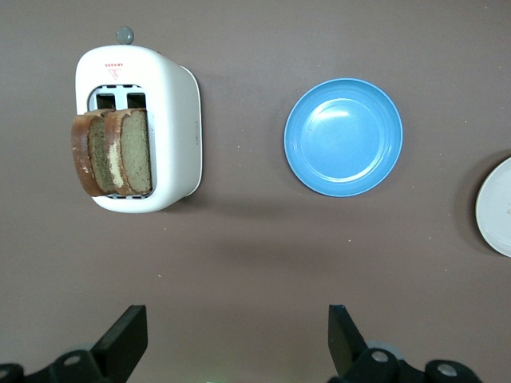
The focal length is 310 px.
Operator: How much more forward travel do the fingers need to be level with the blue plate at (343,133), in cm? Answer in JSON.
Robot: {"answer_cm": 38.6}
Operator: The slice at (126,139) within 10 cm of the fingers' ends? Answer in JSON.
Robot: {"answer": false}
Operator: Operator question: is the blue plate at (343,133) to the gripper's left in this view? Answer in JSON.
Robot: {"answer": false}
